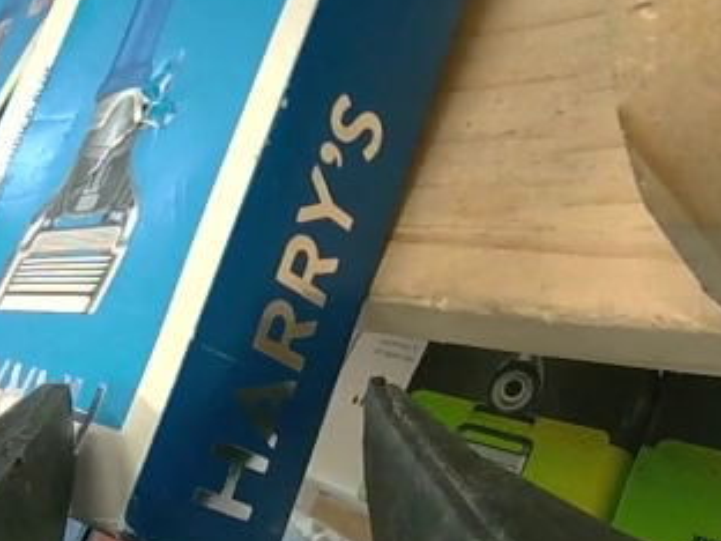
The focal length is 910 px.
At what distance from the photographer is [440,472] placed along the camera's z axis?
0.341ft

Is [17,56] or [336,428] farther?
[336,428]

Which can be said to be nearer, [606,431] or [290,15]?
[290,15]

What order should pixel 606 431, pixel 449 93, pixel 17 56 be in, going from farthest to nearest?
1. pixel 606 431
2. pixel 17 56
3. pixel 449 93

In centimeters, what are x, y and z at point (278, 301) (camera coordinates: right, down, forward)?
(-1.4, 0.5, 15.2)

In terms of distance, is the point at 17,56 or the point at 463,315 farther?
the point at 17,56

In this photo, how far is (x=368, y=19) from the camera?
16.4cm

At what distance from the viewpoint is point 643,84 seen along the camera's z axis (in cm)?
9.5

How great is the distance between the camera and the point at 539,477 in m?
0.316

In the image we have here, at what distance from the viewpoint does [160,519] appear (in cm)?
13.9

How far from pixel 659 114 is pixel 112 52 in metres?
0.145

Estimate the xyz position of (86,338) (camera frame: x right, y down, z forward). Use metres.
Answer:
(-0.050, 0.012, 0.160)

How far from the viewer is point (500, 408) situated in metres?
0.342

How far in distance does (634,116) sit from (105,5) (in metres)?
0.158

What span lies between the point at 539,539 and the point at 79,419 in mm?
90

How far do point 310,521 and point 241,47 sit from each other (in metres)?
0.619

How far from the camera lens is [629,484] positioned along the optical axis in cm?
29.5

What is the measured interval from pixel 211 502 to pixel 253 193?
51 millimetres

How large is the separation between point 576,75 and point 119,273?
0.288 feet

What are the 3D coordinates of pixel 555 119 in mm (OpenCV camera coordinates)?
(32, -26, 160)

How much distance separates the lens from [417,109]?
172 mm

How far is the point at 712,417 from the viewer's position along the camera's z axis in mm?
292

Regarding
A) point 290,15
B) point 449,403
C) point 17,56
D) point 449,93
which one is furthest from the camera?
point 449,403
